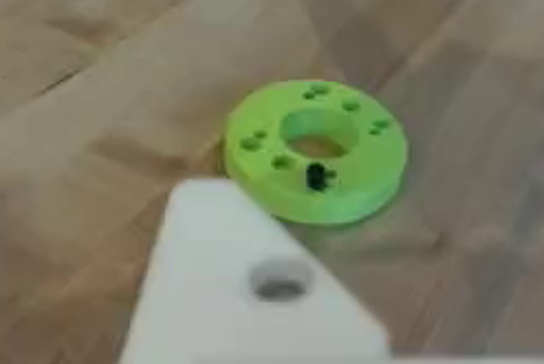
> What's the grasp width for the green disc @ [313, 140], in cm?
8.6cm.
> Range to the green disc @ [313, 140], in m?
0.407m.
